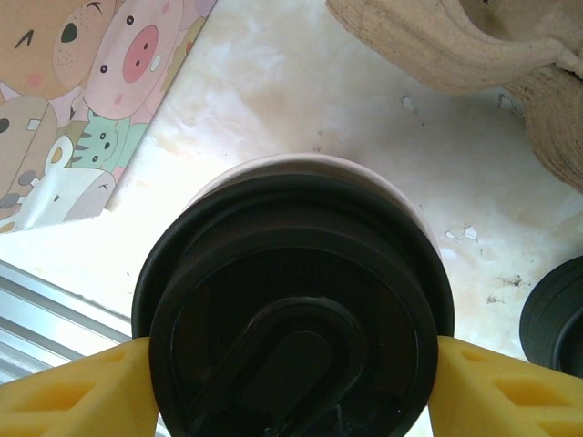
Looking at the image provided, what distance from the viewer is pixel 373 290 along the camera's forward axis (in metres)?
0.082

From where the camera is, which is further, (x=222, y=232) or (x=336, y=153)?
(x=336, y=153)

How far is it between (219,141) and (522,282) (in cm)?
19.5

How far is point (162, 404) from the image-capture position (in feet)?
0.283

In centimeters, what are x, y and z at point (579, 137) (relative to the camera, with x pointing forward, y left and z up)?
(12.4, -10.1, 3.0)

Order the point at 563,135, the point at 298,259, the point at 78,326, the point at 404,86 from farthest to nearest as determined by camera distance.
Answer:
the point at 78,326
the point at 404,86
the point at 563,135
the point at 298,259

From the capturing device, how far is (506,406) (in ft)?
0.198

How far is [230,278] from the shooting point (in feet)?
0.267

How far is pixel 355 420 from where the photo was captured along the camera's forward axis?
0.088 m

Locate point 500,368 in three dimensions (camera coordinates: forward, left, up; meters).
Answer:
(0.073, -0.043, -0.030)

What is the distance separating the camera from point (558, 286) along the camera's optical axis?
19.2 cm

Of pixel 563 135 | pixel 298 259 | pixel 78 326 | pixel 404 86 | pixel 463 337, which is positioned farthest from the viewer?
pixel 78 326

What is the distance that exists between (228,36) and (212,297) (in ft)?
0.557

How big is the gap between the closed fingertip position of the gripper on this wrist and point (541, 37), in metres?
0.126

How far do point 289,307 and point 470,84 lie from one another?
0.112 m

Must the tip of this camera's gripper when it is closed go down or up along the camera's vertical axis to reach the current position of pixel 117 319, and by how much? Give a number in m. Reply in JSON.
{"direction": "down", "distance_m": 0.030}

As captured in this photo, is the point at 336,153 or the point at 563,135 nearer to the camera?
the point at 563,135

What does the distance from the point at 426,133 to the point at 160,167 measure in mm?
157

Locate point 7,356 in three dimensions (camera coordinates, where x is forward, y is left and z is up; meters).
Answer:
(0.253, 0.202, -0.096)

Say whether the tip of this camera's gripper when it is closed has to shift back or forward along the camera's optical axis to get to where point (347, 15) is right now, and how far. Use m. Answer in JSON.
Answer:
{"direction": "forward", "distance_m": 0.039}

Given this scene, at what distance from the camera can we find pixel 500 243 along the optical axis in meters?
0.204

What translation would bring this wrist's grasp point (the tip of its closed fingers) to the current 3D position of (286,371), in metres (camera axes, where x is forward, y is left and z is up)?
(-0.009, 0.002, 0.000)

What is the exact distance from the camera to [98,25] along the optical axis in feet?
0.439

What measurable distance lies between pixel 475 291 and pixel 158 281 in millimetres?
185

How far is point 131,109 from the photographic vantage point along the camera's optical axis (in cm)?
18.8

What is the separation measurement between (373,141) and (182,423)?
0.166m
